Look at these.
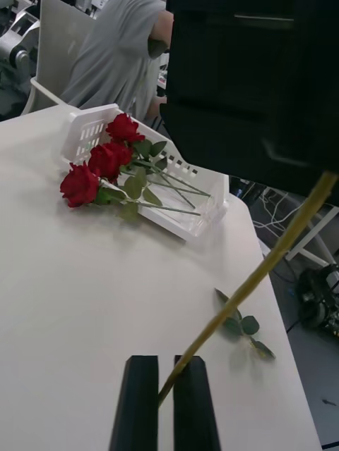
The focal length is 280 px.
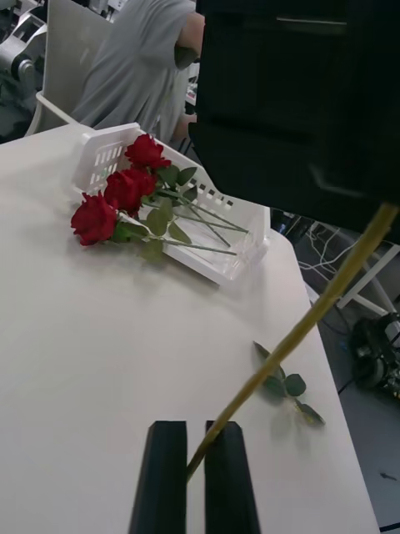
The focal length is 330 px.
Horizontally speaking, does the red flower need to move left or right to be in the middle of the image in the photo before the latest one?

right

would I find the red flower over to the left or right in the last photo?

left

